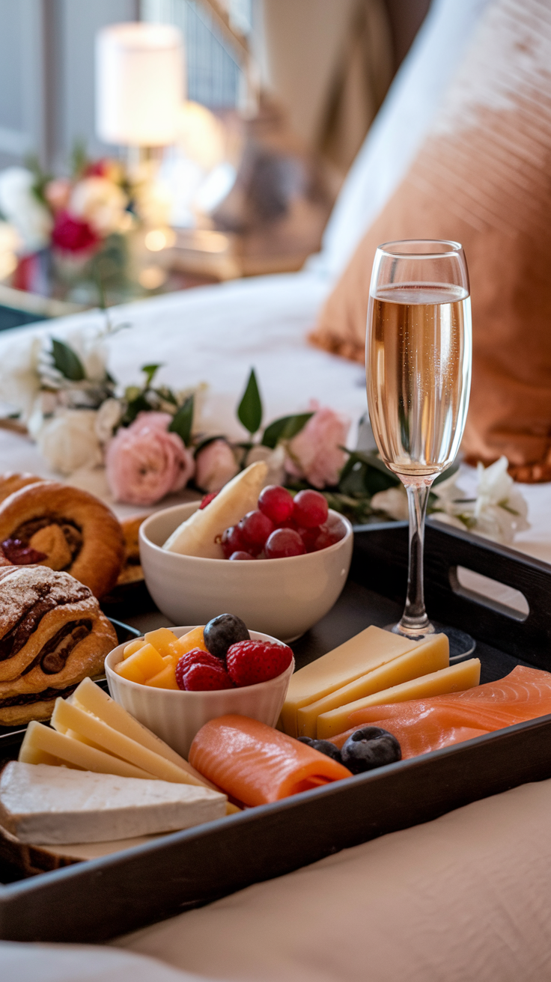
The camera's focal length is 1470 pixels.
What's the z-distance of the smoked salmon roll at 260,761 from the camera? about 64.2 centimeters
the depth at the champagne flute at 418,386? about 77.8 centimeters
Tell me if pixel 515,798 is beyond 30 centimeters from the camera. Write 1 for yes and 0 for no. 1
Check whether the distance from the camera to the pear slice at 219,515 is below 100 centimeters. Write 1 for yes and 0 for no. 1
